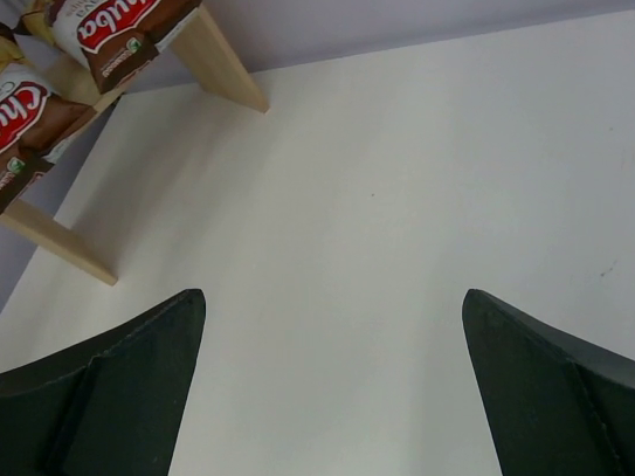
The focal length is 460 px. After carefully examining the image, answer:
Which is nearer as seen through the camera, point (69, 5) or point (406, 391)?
point (406, 391)

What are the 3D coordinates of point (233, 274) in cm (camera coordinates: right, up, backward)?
(-11.9, -5.2, -65.5)

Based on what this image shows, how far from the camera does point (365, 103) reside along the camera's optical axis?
0.725 m

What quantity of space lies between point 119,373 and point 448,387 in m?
0.430

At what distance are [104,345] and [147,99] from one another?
998mm

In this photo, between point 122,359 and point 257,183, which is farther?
point 257,183

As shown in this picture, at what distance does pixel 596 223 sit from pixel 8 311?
0.918m

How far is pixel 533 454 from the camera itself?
0.315ft

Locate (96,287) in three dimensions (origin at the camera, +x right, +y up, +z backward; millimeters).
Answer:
(-359, -80, -756)

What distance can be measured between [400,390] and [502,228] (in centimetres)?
22.1

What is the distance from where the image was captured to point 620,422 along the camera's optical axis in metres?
0.066

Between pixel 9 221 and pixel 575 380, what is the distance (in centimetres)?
67.8

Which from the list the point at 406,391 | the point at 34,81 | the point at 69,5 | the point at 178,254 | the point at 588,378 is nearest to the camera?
the point at 588,378

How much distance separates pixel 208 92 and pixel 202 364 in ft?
1.810

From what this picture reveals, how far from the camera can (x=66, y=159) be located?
963 mm

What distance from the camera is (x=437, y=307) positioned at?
1.681 feet

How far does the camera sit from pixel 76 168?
97.7 cm

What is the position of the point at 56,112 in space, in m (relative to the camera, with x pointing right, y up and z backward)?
(-0.300, 0.144, -0.536)

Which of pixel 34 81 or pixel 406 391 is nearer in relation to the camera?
pixel 406 391

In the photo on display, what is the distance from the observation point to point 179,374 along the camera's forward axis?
12.9 centimetres

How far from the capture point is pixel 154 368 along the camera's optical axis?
11.2cm

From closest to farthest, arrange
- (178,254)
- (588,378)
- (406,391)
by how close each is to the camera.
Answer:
(588,378) → (406,391) → (178,254)

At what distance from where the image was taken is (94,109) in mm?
540
